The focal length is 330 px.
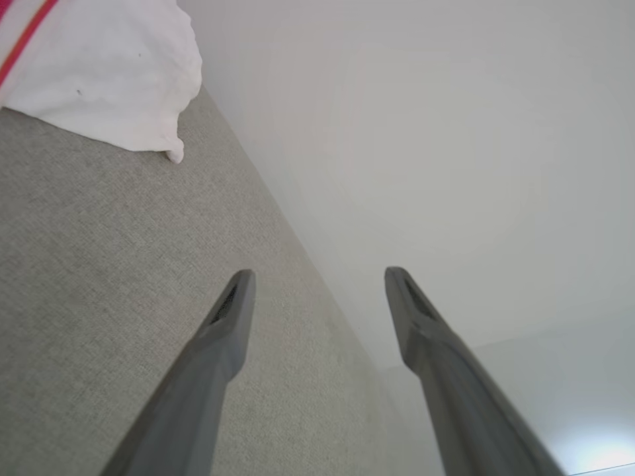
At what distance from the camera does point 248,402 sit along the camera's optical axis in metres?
0.237

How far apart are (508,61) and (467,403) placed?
52.4cm

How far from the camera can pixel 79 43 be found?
174mm

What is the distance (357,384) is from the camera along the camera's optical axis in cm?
44.2

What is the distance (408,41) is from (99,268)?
470 mm

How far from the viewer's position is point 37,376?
0.137m

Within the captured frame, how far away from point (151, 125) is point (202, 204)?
0.233 feet

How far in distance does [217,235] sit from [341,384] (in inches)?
9.38

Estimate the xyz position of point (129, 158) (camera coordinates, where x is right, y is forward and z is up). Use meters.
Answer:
(-0.128, 0.220, 0.054)

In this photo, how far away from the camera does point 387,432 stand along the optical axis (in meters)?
0.507

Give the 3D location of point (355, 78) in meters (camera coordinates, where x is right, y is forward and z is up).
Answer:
(0.057, 0.491, 0.244)

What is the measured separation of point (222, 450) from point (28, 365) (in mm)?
123

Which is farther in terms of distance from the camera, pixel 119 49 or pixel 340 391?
pixel 340 391

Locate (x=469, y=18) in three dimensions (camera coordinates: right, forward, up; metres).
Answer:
(0.204, 0.422, 0.295)

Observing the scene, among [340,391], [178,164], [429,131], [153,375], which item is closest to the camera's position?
[153,375]

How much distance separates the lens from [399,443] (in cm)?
55.3

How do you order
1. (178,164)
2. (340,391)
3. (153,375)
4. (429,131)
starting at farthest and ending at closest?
(429,131), (340,391), (178,164), (153,375)

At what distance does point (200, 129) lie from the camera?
1.041 ft

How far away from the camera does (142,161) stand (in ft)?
0.758

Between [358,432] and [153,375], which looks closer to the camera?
[153,375]

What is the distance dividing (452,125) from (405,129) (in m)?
0.072

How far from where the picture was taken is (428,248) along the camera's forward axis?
638mm

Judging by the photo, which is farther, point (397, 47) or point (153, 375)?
point (397, 47)
